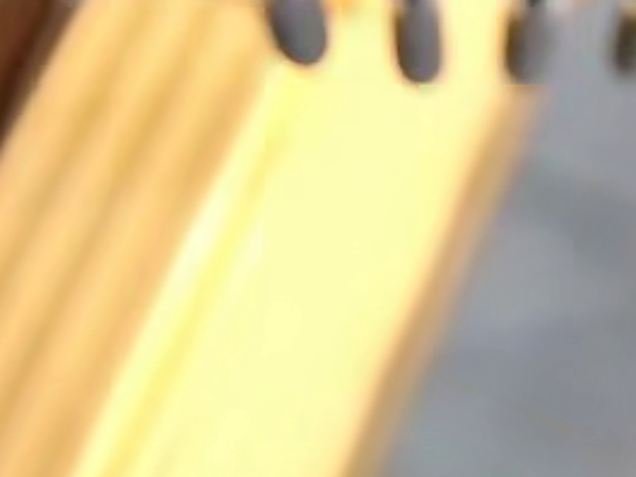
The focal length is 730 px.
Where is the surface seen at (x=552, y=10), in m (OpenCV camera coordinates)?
(0.041, -0.040, 0.122)

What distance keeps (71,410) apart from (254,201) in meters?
0.068

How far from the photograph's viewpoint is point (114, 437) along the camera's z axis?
0.195m

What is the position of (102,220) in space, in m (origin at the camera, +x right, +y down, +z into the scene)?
(-0.051, -0.005, 0.189)

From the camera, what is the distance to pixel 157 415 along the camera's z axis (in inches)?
8.15

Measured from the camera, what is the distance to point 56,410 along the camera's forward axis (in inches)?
7.52

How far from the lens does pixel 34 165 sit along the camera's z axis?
0.631ft

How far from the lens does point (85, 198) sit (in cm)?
19.0

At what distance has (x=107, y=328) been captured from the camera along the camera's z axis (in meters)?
0.189

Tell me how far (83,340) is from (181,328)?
0.075 ft

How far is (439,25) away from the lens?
5.27 inches

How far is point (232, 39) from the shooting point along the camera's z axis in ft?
0.602

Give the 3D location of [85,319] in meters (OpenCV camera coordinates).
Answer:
(-0.055, 0.020, 0.190)

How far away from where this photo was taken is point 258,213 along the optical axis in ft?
0.692
